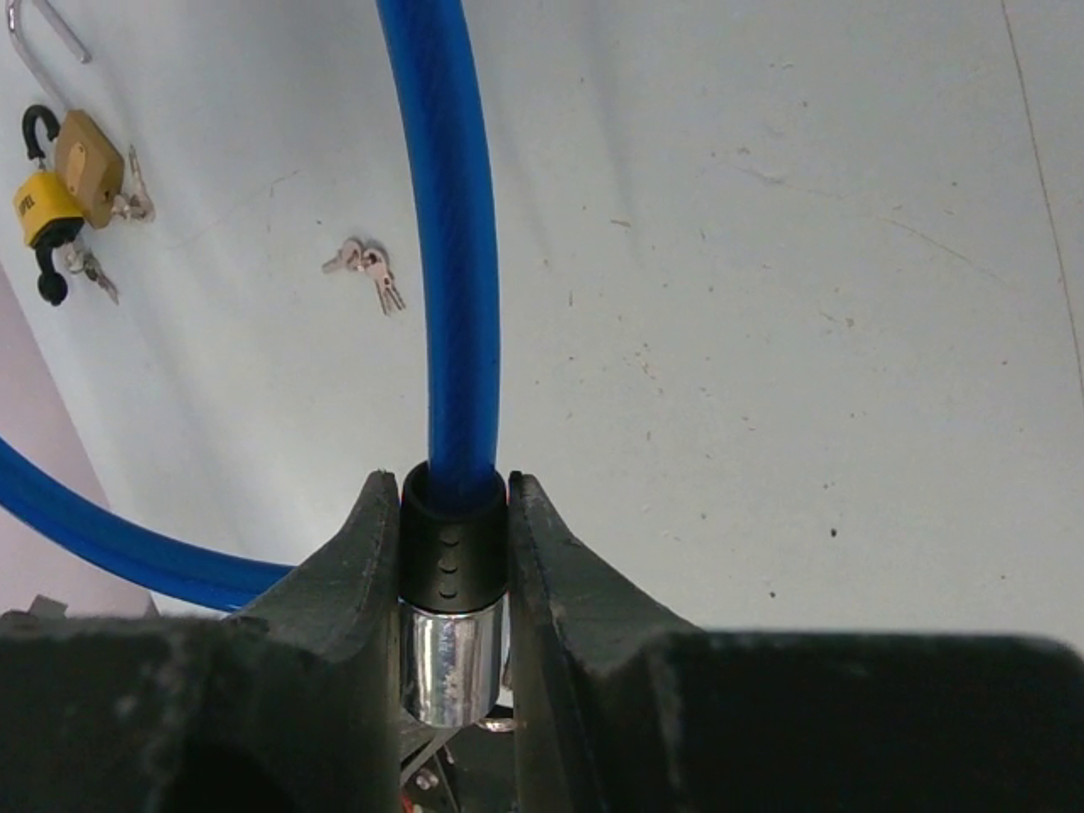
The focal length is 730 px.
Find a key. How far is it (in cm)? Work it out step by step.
Pixel: (376, 263)
Opposite edges: (368, 247), (396, 310)
Size in pixels = sqrt((396 - 368)^2 + (310 - 247)^2) = 69 px
Physical size: about 3.2 cm
Depth = focal length * physical size / size in pixels = 730 * 3.2 / 69 = 33.9 cm
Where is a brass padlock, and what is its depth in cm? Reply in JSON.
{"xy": [87, 156], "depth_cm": 43.8}
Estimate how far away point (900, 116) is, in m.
0.203
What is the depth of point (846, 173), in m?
0.216
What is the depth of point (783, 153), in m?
0.225
